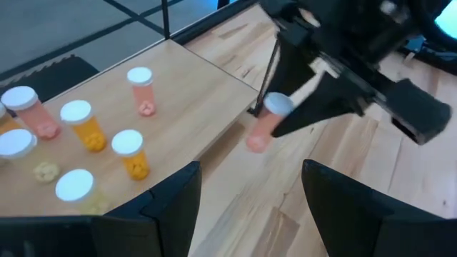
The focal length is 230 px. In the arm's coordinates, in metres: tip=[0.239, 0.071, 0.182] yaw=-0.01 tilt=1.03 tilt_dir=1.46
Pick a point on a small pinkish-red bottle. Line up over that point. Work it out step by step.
Small pinkish-red bottle: pixel (21, 101)
Spot straight below the gripper: (216, 244)
Offset right in the picture ≈ -0.200 m
Offset up in the picture ≈ 0.107 m
Picture right, in the arm's axes = (cos(yaw), sin(yaw)) = (cos(-0.01), sin(-0.01)) = (1.000, -0.010)
Picture up, in the arm's axes = (-sin(yaw), cos(yaw)) = (0.010, 1.000)
Move = offset right × picture right + offset up × picture up = -0.200 × (1.000, -0.010) + 0.107 × (0.010, 1.000) = (-0.199, 0.109) m
New position = tip + move = (0.239, 0.071) + (-0.199, 0.109) = (0.040, 0.180) m
Distance to move = √((-0.199)² + 0.109²) = 0.227 m
Lined up before moving (within 0.02 m)? 0.227 ≥ 0.02, so no
